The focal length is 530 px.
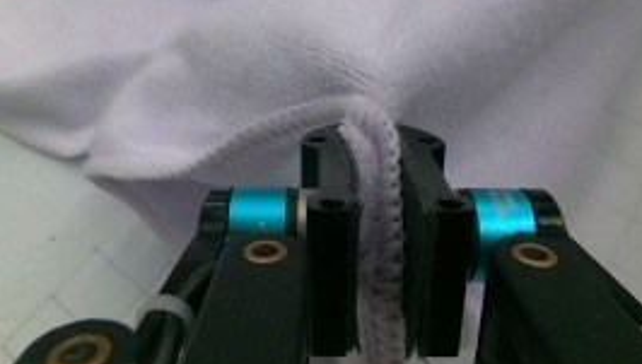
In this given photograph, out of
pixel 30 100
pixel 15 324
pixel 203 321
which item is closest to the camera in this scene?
pixel 203 321

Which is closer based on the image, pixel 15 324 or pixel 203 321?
pixel 203 321

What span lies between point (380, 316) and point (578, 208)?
0.389ft

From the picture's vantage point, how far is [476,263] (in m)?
0.08

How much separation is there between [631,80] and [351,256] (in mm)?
183

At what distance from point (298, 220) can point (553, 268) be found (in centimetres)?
3.7

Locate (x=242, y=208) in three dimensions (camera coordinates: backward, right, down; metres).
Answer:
(-0.084, -0.012, 0.004)

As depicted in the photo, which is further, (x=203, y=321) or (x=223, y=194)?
(x=223, y=194)

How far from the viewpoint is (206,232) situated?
0.270ft

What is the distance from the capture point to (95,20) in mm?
233

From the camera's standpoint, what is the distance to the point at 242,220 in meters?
0.08

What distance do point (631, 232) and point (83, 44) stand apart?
0.23 metres

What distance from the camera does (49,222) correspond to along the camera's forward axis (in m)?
0.19

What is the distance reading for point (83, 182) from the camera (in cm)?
19.4

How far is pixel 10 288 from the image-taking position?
17.6 cm

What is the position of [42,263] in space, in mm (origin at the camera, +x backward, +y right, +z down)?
(-180, -95, 28)

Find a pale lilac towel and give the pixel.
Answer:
[312, 13]

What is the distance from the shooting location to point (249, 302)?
63 millimetres
